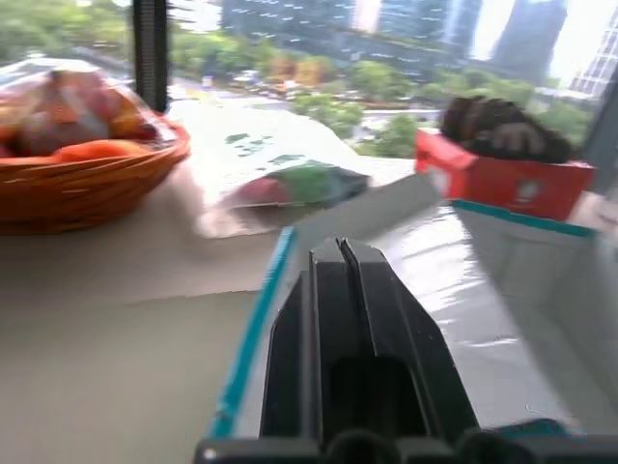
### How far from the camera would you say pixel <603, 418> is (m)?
approximately 0.245m

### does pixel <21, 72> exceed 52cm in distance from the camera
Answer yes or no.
no

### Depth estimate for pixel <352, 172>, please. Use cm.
approximately 45.9cm

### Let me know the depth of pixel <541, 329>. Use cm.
approximately 31.3cm

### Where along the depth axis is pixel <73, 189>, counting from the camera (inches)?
approximately 11.0in

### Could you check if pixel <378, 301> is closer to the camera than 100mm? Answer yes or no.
yes

